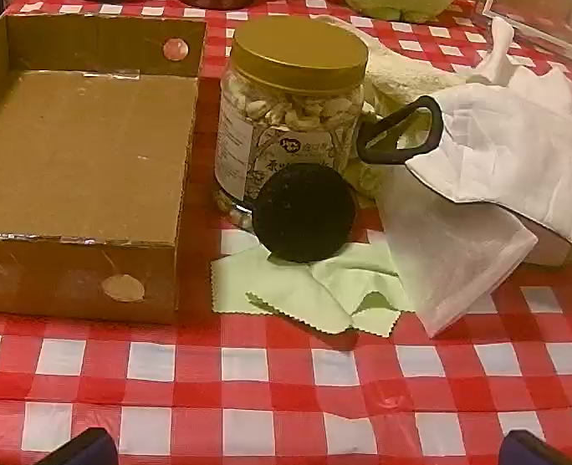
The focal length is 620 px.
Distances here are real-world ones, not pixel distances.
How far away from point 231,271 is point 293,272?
42 mm

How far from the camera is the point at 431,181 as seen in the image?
15.32 inches

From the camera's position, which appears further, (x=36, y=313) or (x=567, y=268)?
(x=567, y=268)

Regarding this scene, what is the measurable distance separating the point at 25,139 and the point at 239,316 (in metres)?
0.268

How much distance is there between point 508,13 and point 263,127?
1.909ft

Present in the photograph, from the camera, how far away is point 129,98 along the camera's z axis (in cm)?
57.5

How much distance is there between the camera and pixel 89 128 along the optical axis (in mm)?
528

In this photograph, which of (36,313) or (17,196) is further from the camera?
(17,196)

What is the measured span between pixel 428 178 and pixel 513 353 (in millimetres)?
127

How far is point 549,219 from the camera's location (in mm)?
373

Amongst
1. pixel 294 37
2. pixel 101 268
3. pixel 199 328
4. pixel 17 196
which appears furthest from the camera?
pixel 17 196

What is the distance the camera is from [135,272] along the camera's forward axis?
344 millimetres

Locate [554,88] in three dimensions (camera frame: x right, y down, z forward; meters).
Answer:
(0.211, -0.118, 0.456)

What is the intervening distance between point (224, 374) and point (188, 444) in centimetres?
5.5

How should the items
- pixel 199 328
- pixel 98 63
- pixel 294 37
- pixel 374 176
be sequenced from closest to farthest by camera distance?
pixel 199 328 < pixel 294 37 < pixel 374 176 < pixel 98 63

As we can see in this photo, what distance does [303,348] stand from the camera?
1.226ft

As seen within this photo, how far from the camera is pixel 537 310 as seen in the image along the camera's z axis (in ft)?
1.368

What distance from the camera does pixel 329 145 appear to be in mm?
416

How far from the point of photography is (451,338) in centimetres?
39.0

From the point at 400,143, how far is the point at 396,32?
1.363 ft

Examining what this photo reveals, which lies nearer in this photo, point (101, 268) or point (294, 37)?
point (101, 268)

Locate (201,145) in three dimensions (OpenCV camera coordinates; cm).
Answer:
(-7.3, -7.6, 53.2)

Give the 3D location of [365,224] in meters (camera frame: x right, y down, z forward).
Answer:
(0.059, -0.006, 0.470)
